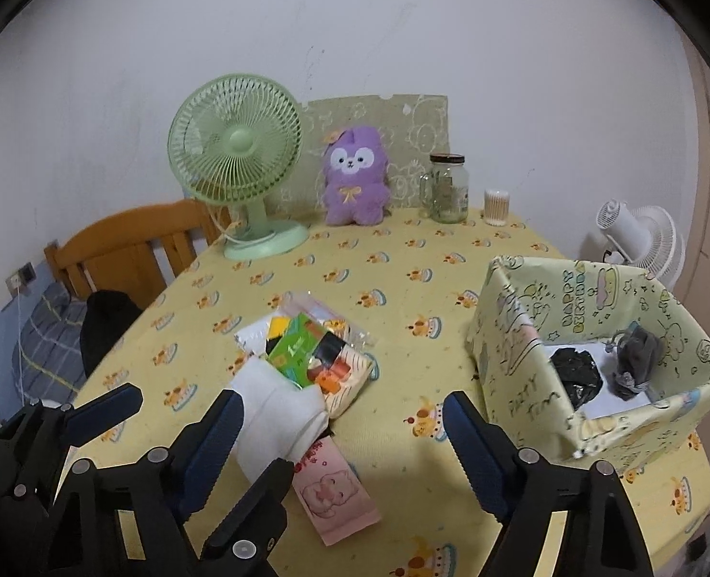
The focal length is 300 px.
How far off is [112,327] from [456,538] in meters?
0.895

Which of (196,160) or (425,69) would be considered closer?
(196,160)

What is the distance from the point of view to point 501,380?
0.165 meters

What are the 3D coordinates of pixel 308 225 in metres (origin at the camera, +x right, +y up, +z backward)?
(-0.101, 0.141, -0.644)

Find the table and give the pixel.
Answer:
(393,273)

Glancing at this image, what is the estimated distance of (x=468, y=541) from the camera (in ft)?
0.393

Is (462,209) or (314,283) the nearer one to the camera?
(314,283)

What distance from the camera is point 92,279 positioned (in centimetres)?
80.7

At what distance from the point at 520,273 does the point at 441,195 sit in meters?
0.397

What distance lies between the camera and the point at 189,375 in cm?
26.9

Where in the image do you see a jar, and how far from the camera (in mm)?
[449,187], 551 mm

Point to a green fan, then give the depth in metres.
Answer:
(237,144), 0.372 metres

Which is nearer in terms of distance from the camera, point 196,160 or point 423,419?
point 423,419

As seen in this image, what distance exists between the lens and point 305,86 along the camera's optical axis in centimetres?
55.6

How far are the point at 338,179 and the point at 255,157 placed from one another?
8.43 inches

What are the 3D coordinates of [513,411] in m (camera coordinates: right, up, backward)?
(0.092, -0.068, -0.141)

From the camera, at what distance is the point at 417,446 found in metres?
0.188

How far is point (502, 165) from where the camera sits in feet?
2.036

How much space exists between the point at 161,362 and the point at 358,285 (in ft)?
0.884

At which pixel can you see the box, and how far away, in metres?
(527, 321), 0.144 metres

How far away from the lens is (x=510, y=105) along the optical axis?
53.9 cm

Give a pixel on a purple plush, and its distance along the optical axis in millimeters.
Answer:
(355, 177), 568 millimeters
